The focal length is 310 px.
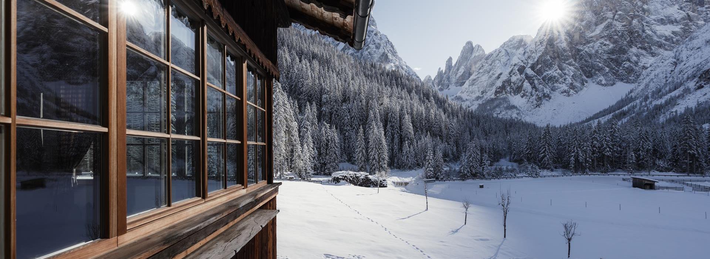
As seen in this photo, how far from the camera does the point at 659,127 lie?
73.7 metres

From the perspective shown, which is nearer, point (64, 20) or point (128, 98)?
point (64, 20)

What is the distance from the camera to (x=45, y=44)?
127 cm

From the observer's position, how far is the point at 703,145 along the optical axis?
193 feet

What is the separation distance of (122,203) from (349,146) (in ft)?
216

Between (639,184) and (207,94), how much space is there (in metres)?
53.7

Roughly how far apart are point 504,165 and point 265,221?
269 feet

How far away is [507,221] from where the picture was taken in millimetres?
23047

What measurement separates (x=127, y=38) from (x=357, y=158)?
54.9 m

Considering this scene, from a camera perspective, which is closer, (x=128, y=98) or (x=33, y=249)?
(x=33, y=249)

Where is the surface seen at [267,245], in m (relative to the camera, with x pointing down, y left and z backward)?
(1.66, 1.26, -4.46)

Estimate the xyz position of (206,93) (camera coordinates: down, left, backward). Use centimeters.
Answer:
(-30, 124, -259)

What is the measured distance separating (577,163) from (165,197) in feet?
253

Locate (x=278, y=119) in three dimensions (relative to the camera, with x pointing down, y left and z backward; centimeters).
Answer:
(-76, 572, -2316)

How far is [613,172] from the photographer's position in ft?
205

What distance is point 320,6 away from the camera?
4.53 meters

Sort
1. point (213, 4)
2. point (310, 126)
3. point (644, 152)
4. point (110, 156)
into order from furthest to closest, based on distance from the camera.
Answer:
point (644, 152)
point (310, 126)
point (213, 4)
point (110, 156)

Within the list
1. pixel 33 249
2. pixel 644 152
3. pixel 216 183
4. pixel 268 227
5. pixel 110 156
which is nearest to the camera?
pixel 33 249

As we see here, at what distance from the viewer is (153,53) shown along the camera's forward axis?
78.9 inches

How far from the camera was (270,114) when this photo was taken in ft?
16.6

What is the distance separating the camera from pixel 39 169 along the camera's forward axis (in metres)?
1.26

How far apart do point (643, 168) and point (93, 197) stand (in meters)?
85.4

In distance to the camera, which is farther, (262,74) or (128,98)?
(262,74)
